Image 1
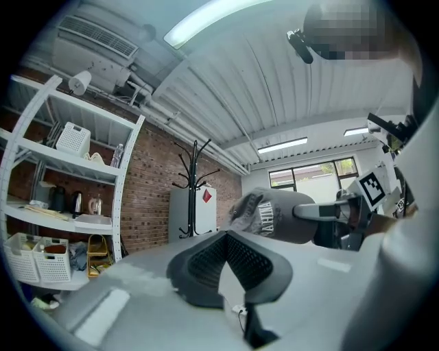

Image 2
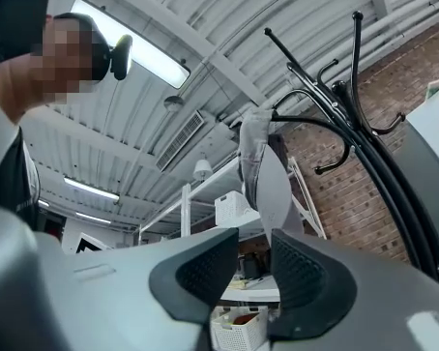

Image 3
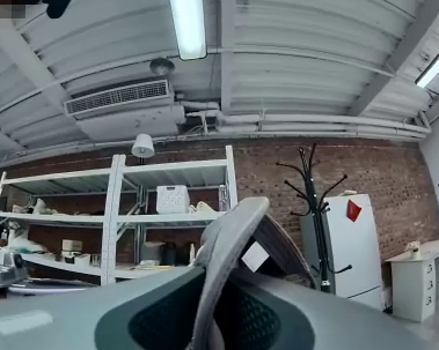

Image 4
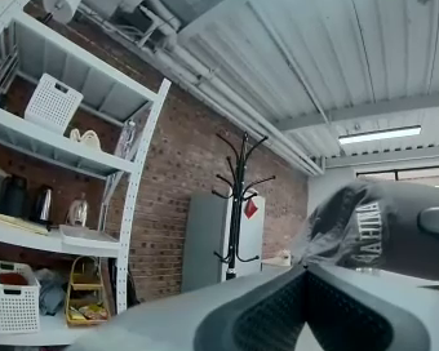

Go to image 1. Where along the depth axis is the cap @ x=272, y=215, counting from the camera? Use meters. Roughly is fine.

0.2

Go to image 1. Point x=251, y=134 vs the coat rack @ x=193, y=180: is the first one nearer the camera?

Nope

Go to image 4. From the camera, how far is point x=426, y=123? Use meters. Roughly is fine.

1.8

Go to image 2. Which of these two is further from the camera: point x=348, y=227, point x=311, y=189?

point x=311, y=189

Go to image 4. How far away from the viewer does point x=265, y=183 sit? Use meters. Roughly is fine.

3.0

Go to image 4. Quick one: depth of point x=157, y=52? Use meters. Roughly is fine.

1.6

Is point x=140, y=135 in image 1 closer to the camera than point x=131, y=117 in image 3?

Yep

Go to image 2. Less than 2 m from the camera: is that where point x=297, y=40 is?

Yep

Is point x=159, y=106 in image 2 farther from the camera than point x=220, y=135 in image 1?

Nope

